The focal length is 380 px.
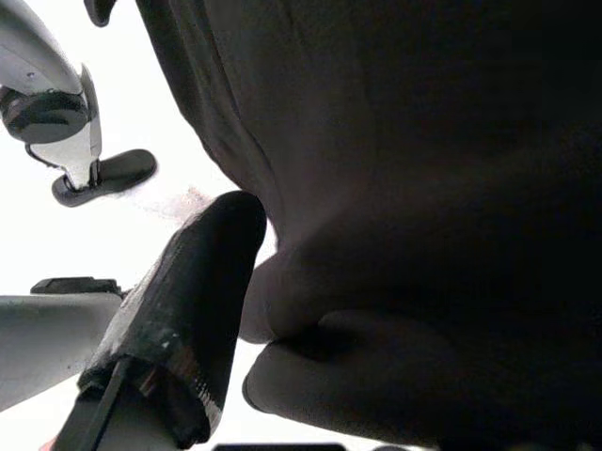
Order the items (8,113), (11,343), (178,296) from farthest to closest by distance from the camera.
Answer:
(8,113)
(11,343)
(178,296)

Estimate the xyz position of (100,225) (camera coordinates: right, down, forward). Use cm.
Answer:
(-37.1, 0.8, 69.9)

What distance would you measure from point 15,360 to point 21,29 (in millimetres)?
258

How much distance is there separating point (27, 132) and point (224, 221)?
0.414 m

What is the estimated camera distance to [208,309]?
0.063m

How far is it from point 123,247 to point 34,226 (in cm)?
16.0

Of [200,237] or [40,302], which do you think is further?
[40,302]

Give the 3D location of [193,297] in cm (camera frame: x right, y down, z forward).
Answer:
(-1.8, 1.3, 6.2)

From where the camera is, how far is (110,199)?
27.95 inches

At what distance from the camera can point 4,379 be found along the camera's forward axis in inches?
8.70

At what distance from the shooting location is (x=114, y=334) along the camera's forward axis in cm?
6.4

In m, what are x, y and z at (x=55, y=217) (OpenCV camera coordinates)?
(-0.449, -0.006, 0.689)

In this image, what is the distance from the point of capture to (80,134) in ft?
1.449

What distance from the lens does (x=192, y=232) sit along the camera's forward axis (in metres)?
0.073

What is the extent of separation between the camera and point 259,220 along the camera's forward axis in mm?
89

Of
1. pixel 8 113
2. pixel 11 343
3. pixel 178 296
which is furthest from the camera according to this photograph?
pixel 8 113

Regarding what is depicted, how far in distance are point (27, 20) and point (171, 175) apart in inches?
17.19

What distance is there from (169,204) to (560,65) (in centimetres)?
72.5

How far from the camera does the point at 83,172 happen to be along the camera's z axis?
0.596 metres

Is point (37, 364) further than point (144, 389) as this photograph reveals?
Yes

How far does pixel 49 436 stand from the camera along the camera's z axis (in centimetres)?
63.0

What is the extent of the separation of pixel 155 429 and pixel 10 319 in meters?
0.227

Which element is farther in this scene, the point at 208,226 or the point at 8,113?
the point at 8,113
